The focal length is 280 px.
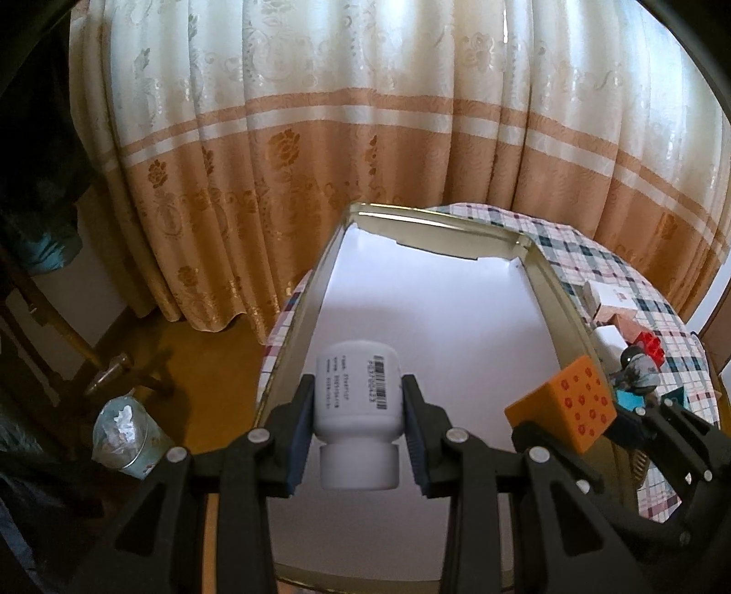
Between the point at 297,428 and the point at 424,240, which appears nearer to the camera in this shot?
the point at 297,428

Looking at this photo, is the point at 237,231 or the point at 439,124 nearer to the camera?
the point at 439,124

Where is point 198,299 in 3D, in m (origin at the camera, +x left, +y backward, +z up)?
(0.529, -0.829, 0.045)

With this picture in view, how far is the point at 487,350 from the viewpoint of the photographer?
0.193 m

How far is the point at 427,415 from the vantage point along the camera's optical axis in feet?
0.287

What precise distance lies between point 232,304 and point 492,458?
98.1 cm

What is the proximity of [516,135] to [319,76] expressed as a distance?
1.260 ft

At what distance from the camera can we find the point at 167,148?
49.6 cm

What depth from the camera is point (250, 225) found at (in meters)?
0.628

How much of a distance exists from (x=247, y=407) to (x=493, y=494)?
0.844m

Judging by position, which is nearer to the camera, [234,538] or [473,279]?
[234,538]

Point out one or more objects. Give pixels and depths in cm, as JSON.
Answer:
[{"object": "white bottle", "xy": [359, 413], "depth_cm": 8.9}, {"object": "metal tin", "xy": [546, 283], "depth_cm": 21.1}]

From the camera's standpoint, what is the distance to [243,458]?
0.218 feet

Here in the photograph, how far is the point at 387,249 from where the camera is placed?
270mm

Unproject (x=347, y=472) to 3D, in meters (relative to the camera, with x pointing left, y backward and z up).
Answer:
(0.003, -0.084, -0.054)

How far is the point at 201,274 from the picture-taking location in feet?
2.517

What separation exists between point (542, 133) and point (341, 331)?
18.10 inches

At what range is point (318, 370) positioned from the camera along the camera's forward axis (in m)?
0.106
